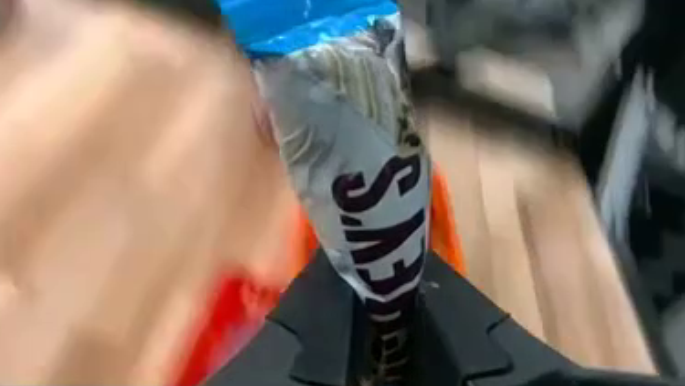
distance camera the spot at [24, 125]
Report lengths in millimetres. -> approx. 441 mm
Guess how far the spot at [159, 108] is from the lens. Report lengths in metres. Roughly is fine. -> approx. 0.52 m
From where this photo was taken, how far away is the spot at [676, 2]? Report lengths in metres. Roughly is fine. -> approx. 0.57 m
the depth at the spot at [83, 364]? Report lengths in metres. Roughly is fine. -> approx. 0.32 m
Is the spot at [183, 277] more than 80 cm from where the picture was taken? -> no
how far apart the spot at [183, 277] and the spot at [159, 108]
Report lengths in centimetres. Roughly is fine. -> approx. 19 cm
